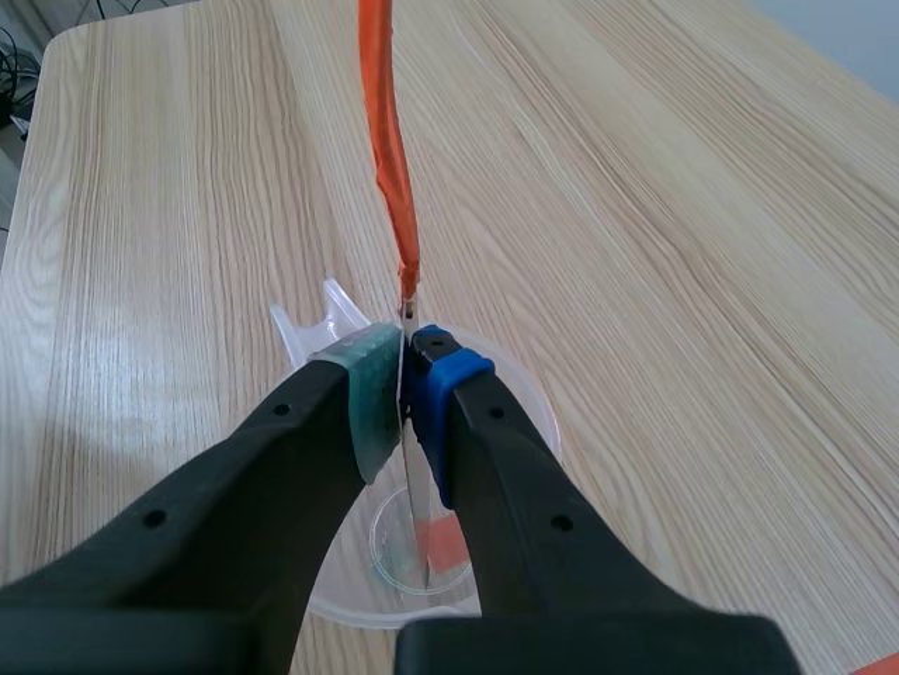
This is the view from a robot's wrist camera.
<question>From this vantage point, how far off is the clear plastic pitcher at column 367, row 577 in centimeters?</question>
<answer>Estimated at 22.4cm.</answer>
